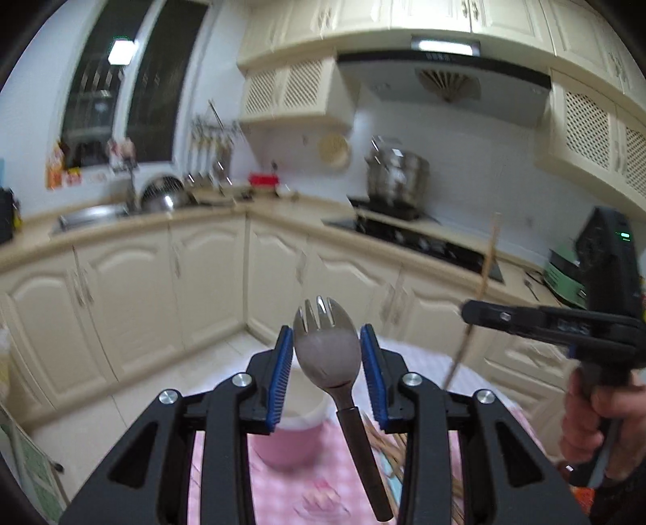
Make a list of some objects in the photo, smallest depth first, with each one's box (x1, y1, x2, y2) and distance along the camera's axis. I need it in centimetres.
pink container: [250, 359, 331, 470]; 19.8 cm
black gas stove: [323, 216, 504, 283]; 90.4 cm
stainless steel pot: [366, 138, 429, 210]; 95.0 cm
metal colander: [141, 175, 184, 204]; 102.5 cm
hanging kitchen utensil: [184, 125, 195, 187]; 135.0 cm
hanging kitchen utensil: [213, 136, 233, 186]; 150.9 cm
red box: [248, 173, 280, 187]; 164.1 cm

